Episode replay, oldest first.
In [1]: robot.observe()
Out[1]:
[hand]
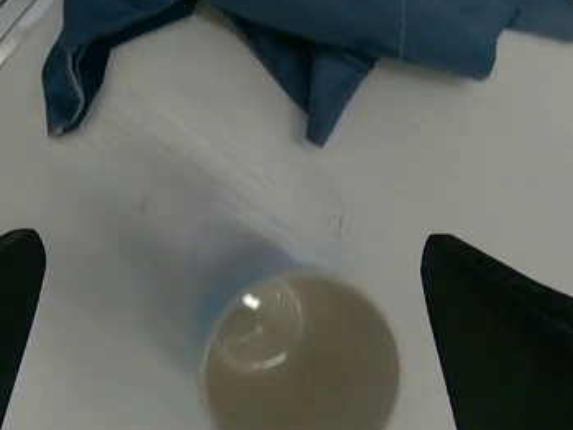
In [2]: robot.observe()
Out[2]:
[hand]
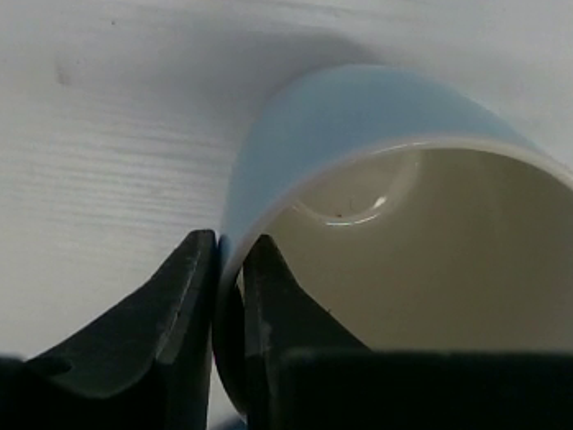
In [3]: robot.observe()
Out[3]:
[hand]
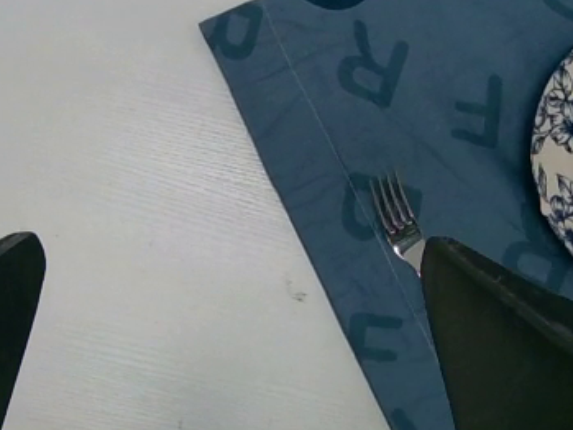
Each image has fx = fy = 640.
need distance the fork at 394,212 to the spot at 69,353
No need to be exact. 24cm
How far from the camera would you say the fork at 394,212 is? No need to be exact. 46cm
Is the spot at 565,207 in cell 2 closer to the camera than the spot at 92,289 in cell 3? Yes
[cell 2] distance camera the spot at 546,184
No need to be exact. 15cm
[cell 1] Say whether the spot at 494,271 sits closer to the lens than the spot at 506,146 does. Yes
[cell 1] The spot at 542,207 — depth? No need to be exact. 39cm
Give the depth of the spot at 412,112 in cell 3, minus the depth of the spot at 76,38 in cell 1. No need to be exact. 17cm
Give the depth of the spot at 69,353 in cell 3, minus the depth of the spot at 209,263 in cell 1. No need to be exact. 9cm
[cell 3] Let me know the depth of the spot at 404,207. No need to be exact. 46cm
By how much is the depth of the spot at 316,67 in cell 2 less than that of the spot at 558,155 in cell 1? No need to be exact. 17cm
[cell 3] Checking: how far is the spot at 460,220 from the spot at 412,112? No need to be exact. 8cm
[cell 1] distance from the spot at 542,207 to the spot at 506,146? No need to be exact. 4cm
